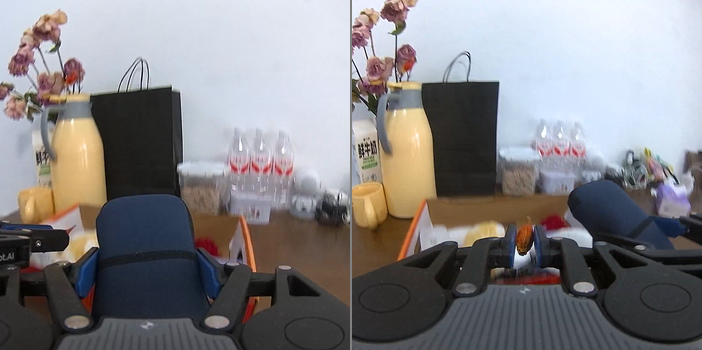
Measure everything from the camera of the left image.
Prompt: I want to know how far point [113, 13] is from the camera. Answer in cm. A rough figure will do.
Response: 66 centimetres from the camera.

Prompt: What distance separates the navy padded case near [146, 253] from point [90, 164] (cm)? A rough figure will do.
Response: Around 46 centimetres.

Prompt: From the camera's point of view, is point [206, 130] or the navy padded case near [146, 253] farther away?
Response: Point [206, 130] is the more distant one.

